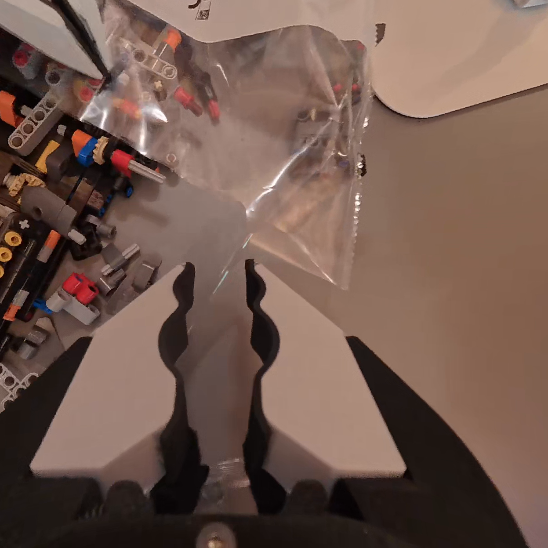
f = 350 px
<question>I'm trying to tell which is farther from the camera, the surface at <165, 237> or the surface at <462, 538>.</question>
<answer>the surface at <165, 237></answer>
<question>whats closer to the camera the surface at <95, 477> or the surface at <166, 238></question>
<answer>the surface at <95, 477></answer>
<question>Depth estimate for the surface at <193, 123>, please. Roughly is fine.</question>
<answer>7 in</answer>
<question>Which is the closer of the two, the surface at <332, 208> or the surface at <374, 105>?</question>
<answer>the surface at <332, 208></answer>
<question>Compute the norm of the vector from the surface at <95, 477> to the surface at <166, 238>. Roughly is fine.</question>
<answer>6 in</answer>
